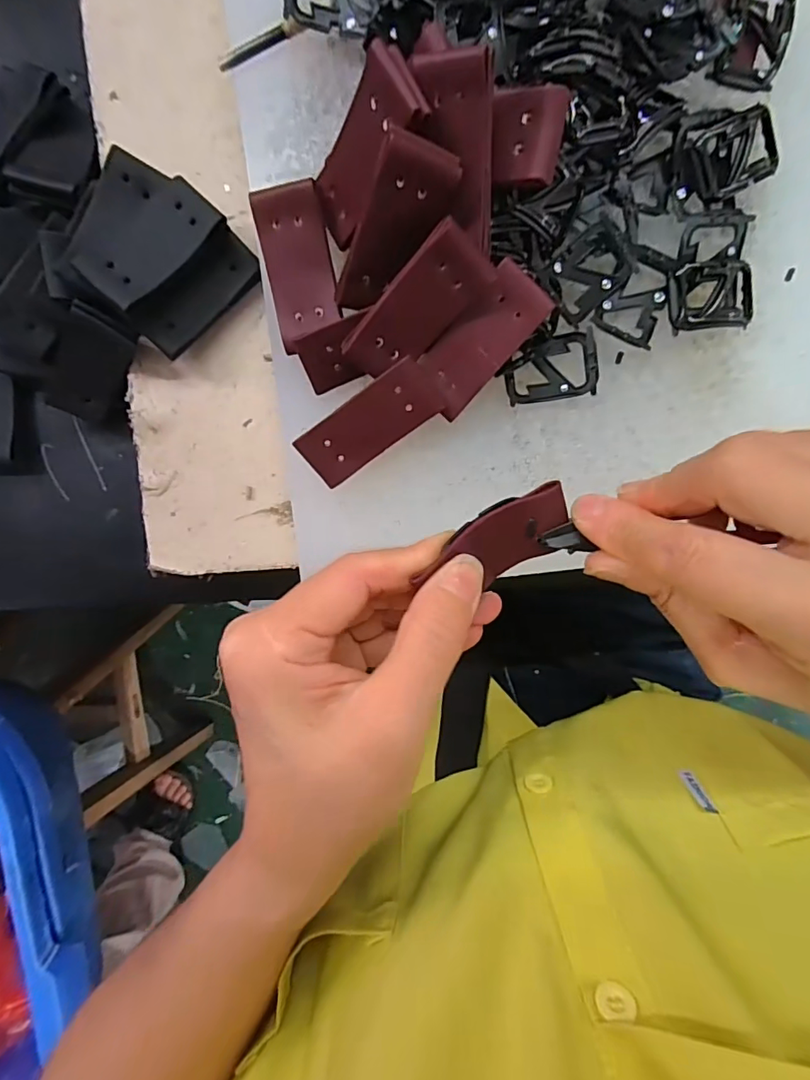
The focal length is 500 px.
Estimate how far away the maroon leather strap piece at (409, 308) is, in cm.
19.9
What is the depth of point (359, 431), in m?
0.21
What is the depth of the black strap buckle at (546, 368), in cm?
22.2
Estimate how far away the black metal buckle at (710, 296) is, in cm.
21.9
